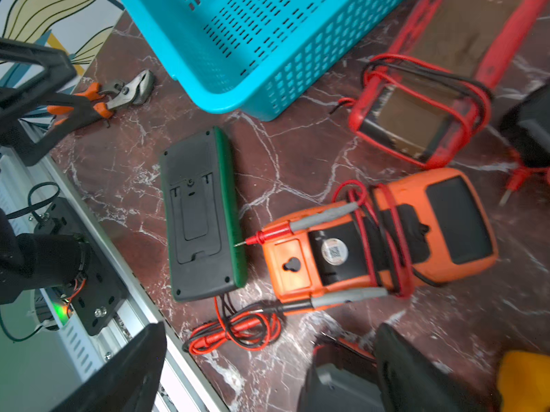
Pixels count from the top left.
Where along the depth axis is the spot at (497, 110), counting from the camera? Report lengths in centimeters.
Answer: Its depth is about 21.1 centimeters.
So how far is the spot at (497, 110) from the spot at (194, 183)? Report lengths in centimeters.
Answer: Close to 29.2 centimeters.
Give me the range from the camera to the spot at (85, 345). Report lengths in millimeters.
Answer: It's about 292 millimeters away.
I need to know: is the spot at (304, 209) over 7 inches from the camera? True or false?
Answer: true
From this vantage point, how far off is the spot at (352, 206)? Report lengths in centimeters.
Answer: Somewhere near 18.3 centimeters.
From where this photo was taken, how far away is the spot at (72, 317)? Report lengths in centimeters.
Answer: About 30.5 centimeters.
